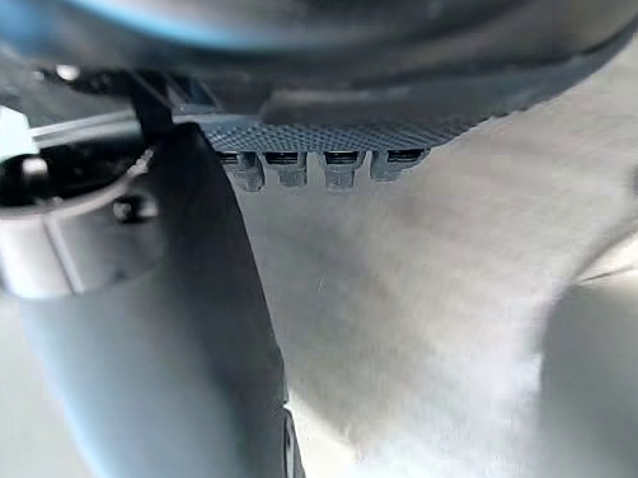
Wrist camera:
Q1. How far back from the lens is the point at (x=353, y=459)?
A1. Approx. 0.696 metres

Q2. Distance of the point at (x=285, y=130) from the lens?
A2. Approx. 0.082 metres

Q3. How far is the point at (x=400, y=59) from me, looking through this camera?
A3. Approx. 0.057 metres

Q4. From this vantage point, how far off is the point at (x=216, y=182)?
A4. Approx. 0.063 metres

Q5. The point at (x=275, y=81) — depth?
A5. Approx. 0.060 metres

